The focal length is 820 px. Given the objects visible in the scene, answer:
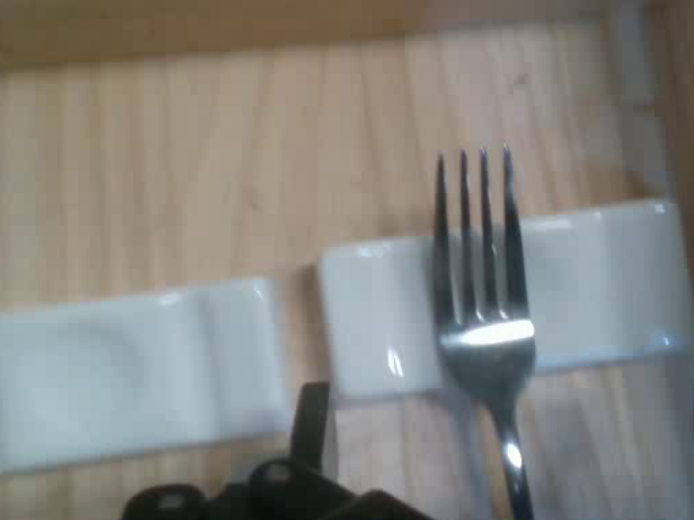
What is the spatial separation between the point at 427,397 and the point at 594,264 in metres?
0.062

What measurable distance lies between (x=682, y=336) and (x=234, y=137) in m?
0.145

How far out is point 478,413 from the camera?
242 mm

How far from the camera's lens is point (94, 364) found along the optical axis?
0.224m

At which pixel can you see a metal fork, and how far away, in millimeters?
(482, 307), 224 millimeters

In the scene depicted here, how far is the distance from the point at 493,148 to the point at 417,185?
27mm

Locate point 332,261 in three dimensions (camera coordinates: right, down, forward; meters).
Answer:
(-0.004, 0.000, 0.231)

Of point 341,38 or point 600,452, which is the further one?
point 341,38

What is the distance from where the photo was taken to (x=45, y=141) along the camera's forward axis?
0.836 feet

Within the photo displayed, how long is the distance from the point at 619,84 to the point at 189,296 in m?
0.150

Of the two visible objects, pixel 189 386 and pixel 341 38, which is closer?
pixel 189 386

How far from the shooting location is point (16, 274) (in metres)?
0.247

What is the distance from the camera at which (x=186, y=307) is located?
8.90 inches

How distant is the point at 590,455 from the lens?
239 mm

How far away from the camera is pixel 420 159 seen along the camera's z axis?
0.258 metres

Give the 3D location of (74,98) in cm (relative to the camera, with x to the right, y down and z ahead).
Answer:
(-8.4, -5.0, 25.8)

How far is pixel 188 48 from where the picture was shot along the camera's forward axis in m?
0.256
